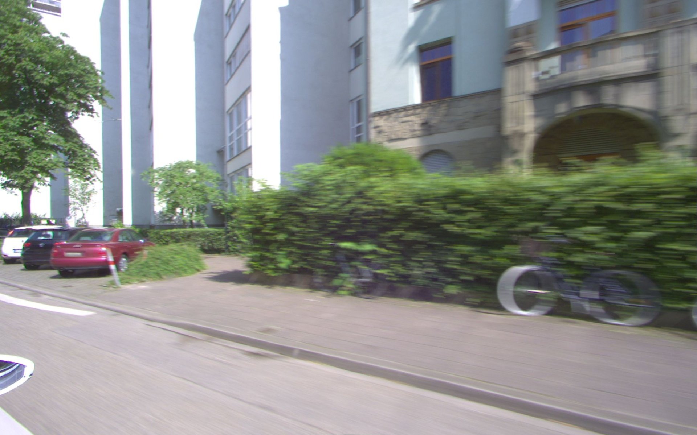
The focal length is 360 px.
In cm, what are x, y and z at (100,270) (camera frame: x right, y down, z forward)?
(-817, 148, 1174)

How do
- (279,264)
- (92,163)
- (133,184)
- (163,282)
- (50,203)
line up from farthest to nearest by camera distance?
(50,203), (133,184), (92,163), (163,282), (279,264)

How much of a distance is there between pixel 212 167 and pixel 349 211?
18.6 meters

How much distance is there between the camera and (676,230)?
442 centimetres

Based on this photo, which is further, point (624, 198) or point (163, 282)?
point (163, 282)

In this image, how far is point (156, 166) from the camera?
70.0ft

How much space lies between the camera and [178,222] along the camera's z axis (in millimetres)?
22001

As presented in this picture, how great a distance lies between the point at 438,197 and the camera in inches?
234

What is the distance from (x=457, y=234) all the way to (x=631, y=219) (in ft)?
7.49

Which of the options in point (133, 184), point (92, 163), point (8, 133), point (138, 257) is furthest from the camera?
point (133, 184)

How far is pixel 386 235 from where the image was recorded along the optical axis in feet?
21.5

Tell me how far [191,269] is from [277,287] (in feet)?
14.2

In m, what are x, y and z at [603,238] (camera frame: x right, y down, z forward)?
(3.44, 0.19, 4.81)

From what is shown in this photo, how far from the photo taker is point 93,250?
10.2m

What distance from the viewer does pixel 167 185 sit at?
1832 centimetres

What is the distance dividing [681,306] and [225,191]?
61.7 ft

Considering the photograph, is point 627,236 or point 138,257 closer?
point 627,236

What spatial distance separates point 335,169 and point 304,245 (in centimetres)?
194

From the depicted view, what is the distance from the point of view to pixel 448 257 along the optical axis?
597cm

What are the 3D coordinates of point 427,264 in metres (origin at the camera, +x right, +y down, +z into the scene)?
(1.40, 0.70, 6.36)

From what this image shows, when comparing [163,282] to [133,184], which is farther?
[133,184]

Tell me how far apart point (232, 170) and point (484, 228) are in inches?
709

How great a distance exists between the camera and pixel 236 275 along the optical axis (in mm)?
10066
